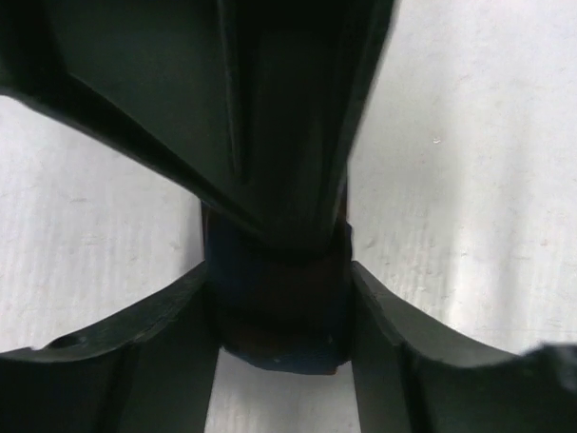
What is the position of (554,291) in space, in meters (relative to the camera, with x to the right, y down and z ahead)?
(0.101, 0.028, 0.151)

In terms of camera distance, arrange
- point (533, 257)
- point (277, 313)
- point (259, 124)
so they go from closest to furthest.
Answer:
point (259, 124) < point (277, 313) < point (533, 257)

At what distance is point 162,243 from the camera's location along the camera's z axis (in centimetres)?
15.4

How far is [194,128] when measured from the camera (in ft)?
0.27

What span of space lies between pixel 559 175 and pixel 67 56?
0.16m

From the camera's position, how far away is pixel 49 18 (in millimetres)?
67

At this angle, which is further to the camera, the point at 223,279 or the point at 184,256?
the point at 184,256

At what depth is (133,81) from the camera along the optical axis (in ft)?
0.25

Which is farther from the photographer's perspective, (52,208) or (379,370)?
(52,208)

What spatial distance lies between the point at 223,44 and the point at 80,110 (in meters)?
0.03

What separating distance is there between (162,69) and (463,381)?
0.219 feet

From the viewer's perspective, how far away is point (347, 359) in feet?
0.41

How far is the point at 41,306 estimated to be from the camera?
15.5 cm

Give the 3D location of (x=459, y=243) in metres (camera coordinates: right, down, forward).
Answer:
(0.064, 0.010, 0.152)

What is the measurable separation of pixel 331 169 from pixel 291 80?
2.1cm

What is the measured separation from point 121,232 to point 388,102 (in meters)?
0.11

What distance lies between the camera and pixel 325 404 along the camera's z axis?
0.15 meters

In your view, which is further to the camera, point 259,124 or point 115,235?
point 115,235

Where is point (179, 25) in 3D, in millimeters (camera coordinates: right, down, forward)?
(-18, -31, 67)

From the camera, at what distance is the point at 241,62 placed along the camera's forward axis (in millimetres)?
69

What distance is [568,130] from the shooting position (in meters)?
0.15

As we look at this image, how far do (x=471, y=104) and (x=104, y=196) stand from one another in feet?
0.47

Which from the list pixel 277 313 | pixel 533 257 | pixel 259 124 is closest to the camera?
pixel 259 124
